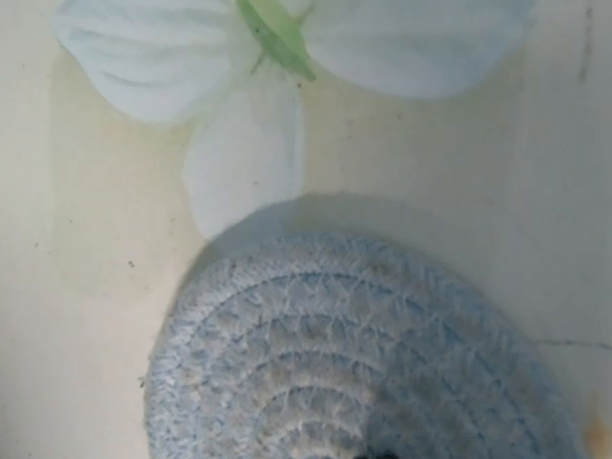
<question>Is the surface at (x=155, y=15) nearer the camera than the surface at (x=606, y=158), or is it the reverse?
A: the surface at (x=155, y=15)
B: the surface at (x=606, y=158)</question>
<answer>B: the surface at (x=606, y=158)</answer>
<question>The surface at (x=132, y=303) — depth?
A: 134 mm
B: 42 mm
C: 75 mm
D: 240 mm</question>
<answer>A: 134 mm</answer>
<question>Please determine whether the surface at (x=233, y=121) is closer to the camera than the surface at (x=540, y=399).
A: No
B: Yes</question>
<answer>A: No</answer>
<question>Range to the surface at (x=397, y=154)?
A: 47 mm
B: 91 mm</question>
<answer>B: 91 mm</answer>
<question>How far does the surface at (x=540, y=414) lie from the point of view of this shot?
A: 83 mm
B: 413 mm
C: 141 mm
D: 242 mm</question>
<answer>A: 83 mm</answer>
